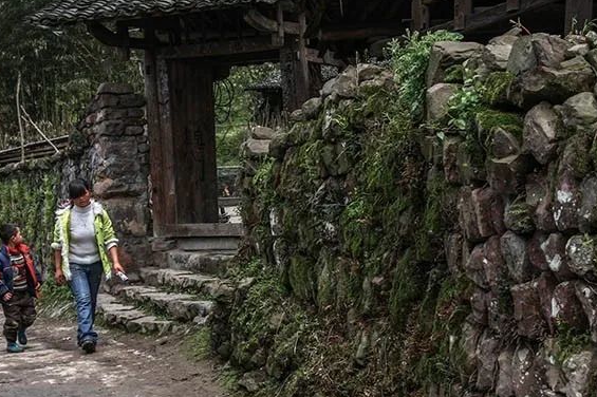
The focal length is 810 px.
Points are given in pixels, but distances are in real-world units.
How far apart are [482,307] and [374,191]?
148 centimetres

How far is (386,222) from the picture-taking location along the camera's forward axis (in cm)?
484

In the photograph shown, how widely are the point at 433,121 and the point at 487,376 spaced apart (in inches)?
49.8

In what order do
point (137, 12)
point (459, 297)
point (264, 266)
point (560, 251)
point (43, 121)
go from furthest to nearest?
point (43, 121) → point (137, 12) → point (264, 266) → point (459, 297) → point (560, 251)

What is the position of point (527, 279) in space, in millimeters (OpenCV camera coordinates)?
(935, 330, 3297)

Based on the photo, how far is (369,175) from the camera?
505cm

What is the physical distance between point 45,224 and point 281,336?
8.52 m

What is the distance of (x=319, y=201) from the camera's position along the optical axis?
584cm

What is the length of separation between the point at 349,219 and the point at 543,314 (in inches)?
89.7

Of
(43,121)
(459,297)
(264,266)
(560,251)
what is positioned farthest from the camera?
(43,121)

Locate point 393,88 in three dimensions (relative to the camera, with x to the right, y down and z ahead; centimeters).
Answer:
(59, -69, 505)

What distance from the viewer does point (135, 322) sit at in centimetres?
912

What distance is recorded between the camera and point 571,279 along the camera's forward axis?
296 cm

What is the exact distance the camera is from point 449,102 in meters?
3.91

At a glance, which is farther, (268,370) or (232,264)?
(232,264)

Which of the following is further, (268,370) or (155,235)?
(155,235)

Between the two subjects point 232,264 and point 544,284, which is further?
point 232,264

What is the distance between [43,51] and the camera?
24708mm

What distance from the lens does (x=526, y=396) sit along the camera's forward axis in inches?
128

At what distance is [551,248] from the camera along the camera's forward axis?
305 cm

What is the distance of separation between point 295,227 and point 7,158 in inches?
555

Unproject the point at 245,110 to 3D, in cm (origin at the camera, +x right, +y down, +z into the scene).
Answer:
(-215, -359, 3294)

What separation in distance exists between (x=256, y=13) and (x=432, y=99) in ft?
21.9
